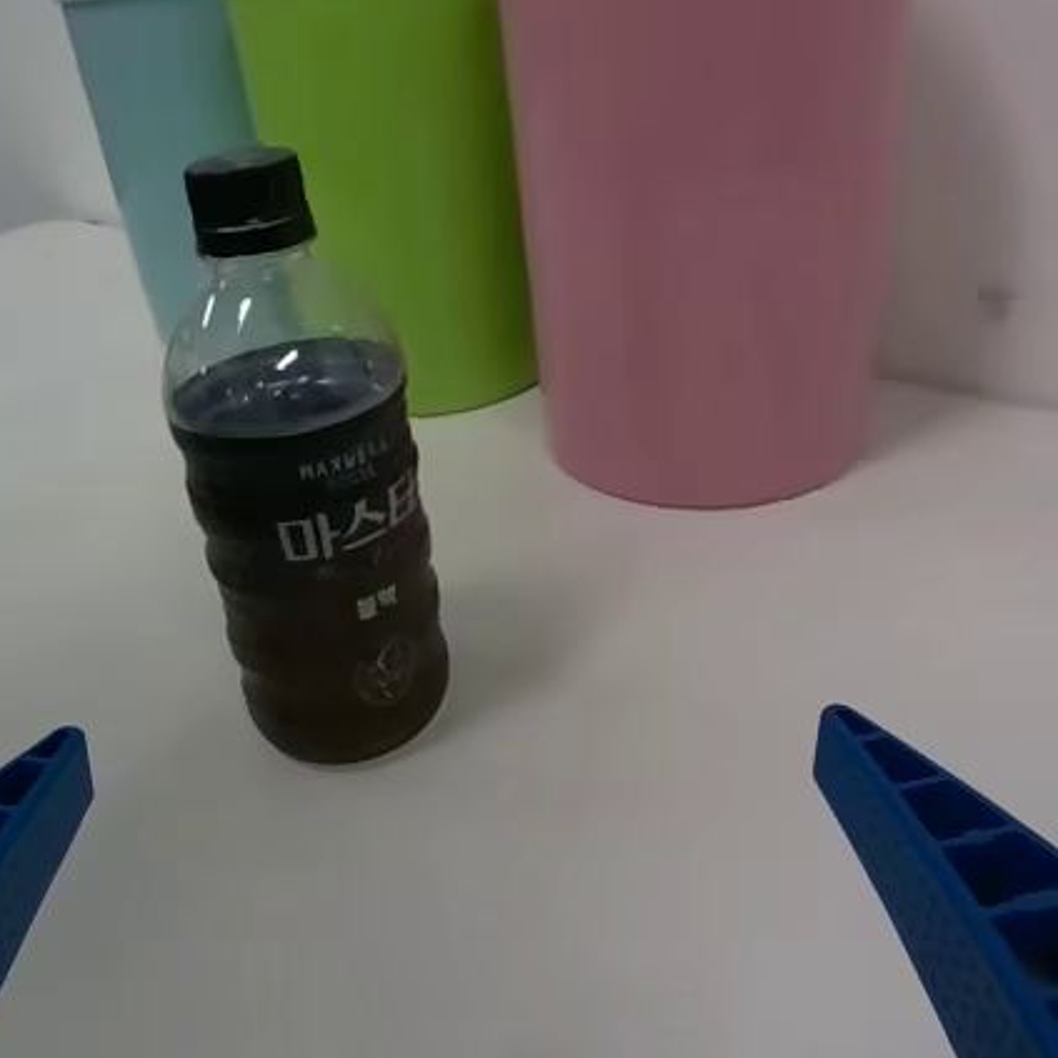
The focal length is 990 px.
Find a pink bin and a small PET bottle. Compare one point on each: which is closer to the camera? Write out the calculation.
Pink bin: pixel (721, 198), depth ≈ 35.8 cm
Small PET bottle: pixel (311, 461), depth ≈ 25.8 cm
Compare the depths: 25.8 < 35.8
Answer: small PET bottle
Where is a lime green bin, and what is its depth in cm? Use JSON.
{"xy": [386, 173], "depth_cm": 47.1}
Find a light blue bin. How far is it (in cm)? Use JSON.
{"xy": [153, 148], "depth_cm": 58.5}
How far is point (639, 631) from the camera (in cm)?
35.7
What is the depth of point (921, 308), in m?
0.49
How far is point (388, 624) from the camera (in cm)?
29.2
